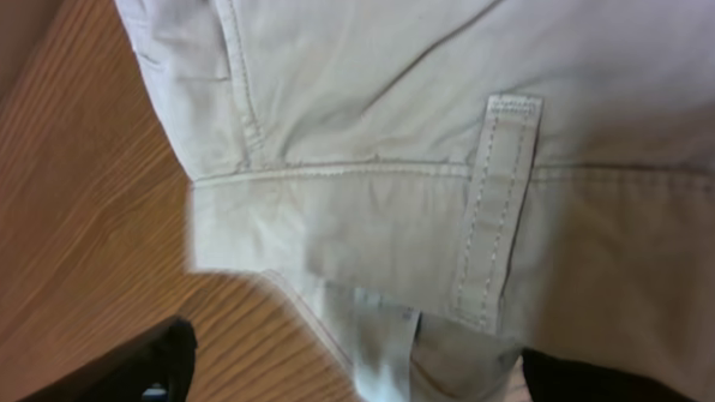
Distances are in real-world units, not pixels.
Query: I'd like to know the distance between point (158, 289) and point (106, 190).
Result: Estimated: 92mm.
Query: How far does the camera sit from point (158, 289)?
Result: Maybe 301mm.
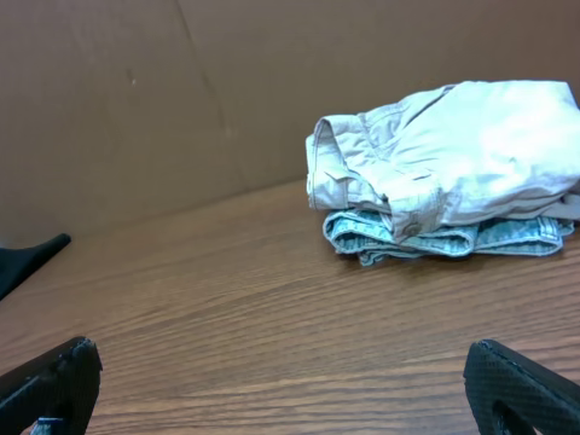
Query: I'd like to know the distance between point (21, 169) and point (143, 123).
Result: Estimated: 227mm.
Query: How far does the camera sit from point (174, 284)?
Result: Maybe 472mm.
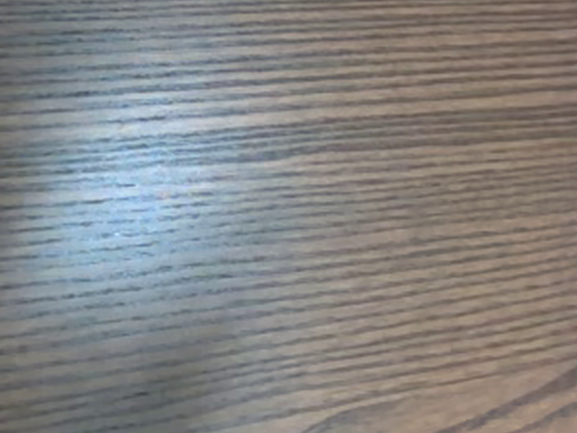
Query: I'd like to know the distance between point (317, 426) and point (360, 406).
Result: Estimated: 16mm.
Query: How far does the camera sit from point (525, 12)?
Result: Maybe 229mm.
